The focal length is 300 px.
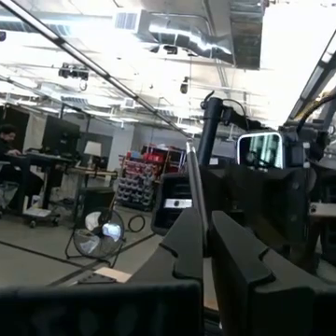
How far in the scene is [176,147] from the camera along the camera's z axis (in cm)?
551.0

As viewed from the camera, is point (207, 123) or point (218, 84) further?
point (218, 84)

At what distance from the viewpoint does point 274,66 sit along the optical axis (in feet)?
13.31

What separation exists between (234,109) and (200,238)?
0.94 meters

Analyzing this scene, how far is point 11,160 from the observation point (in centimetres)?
401.8

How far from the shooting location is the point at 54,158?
4026 mm

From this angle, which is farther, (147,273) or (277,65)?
(277,65)

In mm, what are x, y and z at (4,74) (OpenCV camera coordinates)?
(-2825, -1623, 5327)

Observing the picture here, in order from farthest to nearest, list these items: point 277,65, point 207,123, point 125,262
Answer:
point 277,65 → point 125,262 → point 207,123

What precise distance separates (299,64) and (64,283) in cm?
371.0

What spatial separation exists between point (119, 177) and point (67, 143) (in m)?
1.36

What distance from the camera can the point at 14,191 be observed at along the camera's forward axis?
405.7cm

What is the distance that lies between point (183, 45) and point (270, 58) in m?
1.14

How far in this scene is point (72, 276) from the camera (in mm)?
2653

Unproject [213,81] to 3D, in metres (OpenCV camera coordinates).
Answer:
(0.781, -1.478, 5.156)

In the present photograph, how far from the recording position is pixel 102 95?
18.142 feet

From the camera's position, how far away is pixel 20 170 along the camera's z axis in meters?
4.04
